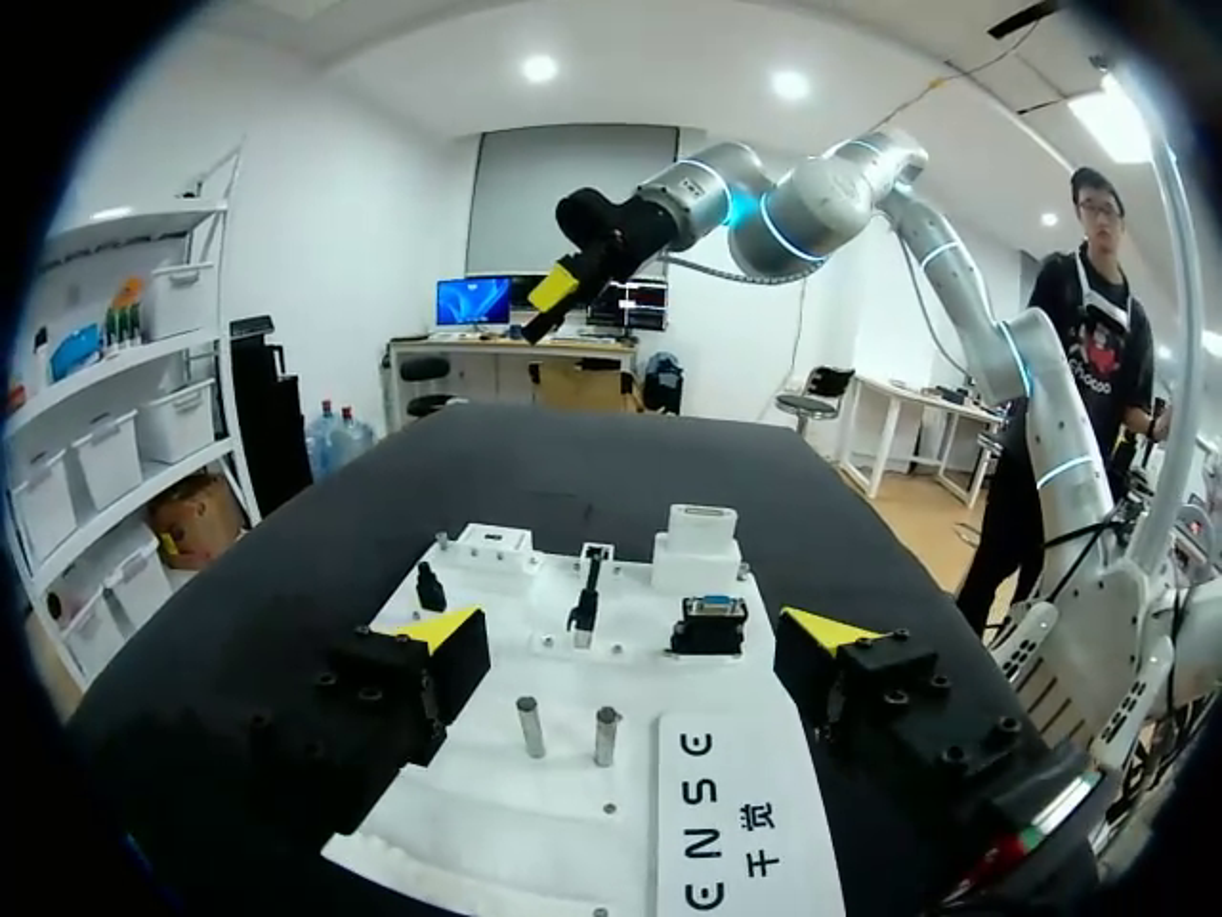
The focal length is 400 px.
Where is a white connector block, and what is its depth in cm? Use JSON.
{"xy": [697, 554], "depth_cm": 26.7}
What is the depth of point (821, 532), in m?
0.373
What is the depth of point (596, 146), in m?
2.385
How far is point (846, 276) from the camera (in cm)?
230.3
